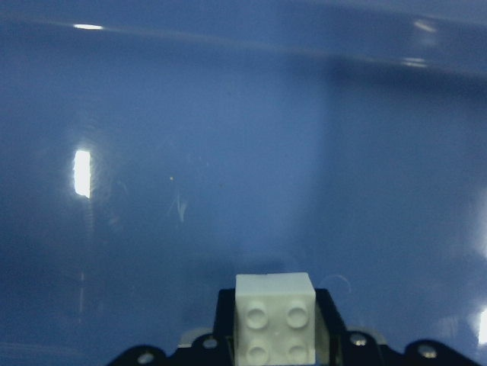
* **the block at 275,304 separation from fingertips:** 1.9 centimeters.
